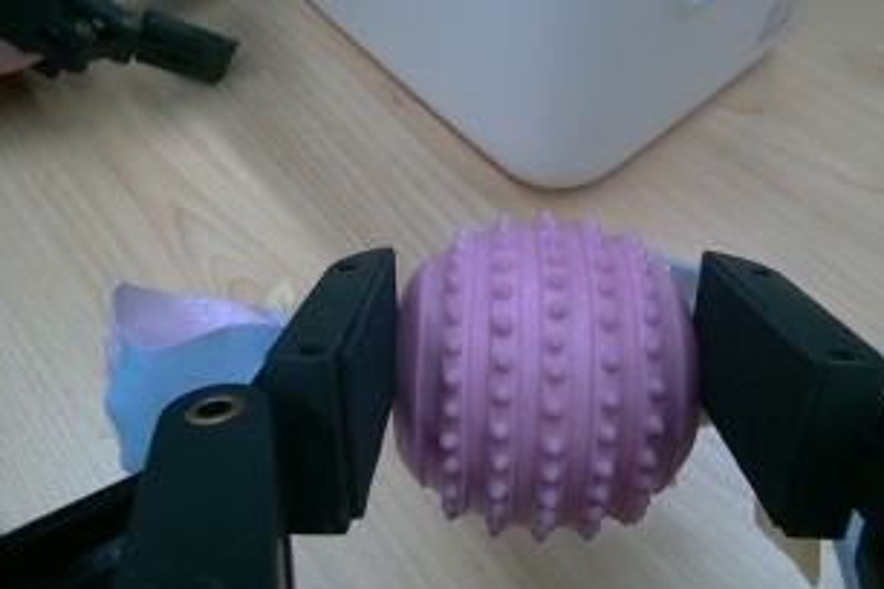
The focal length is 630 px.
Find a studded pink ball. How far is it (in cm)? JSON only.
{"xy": [544, 402], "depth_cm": 8.9}
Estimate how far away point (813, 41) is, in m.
0.309
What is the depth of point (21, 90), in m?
0.302
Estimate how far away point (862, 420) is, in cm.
7.1
